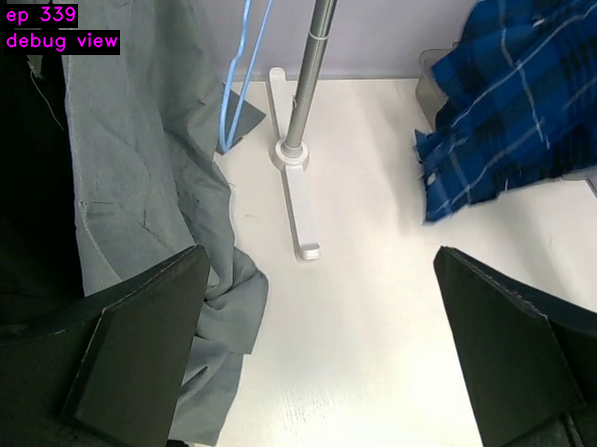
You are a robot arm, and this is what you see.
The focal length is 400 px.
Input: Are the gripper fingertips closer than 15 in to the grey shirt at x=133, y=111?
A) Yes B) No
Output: A) Yes
